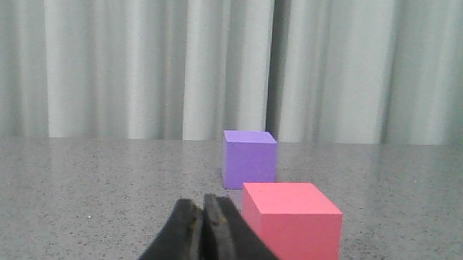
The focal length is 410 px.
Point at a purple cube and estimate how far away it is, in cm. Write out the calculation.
Position in the image: (249, 159)
Endpoints: (224, 159), (276, 160)
Apparent size = √((276 - 224)² + (160 - 159)²) = 52 px
Actual size ≈ 6.3 cm
Depth = focal length · actual size / apparent size = 410 · 6.3 / 52 = 49.7 cm
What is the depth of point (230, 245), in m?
0.09
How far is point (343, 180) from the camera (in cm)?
54.5
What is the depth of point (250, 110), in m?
0.73
